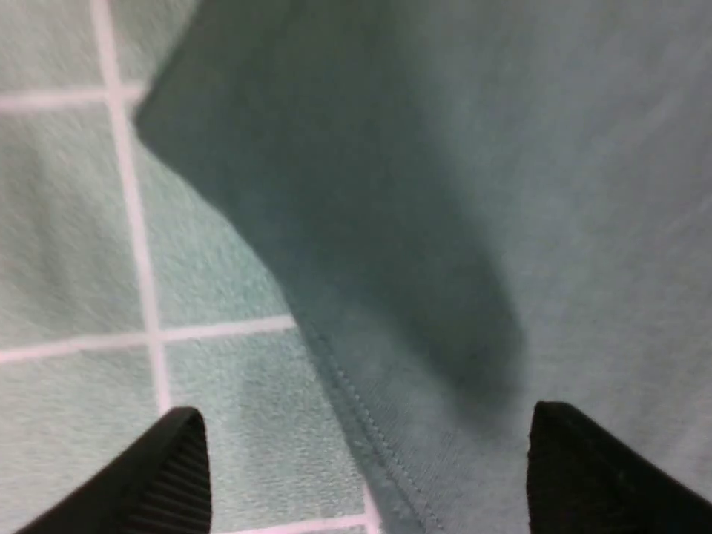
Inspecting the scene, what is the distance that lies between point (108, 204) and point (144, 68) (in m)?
0.026

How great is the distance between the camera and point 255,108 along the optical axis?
4.91 inches

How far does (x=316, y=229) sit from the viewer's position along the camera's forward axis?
0.132 metres

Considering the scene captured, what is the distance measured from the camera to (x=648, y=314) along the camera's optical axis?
0.464 feet

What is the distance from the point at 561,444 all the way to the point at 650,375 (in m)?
0.054

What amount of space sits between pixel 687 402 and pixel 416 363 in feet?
0.199

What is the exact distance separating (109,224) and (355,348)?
0.179 ft

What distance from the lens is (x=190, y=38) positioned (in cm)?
12.1

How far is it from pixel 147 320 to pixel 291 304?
0.095ft

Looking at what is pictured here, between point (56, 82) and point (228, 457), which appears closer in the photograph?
point (56, 82)

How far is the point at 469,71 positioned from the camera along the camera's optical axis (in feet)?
0.410

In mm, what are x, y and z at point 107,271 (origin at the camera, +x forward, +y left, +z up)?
(132, 49, -1)

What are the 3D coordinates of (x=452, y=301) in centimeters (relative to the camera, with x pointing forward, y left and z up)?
(13.8, -2.0, -0.7)

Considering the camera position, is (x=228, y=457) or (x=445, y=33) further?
(x=228, y=457)

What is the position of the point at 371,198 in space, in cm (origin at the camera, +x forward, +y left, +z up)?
(13.1, -0.3, 1.3)

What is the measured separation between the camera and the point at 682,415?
0.149m

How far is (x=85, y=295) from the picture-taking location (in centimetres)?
13.3

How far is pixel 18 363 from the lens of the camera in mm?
135

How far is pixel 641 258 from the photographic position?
13.8 cm

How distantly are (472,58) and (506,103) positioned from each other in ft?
0.035
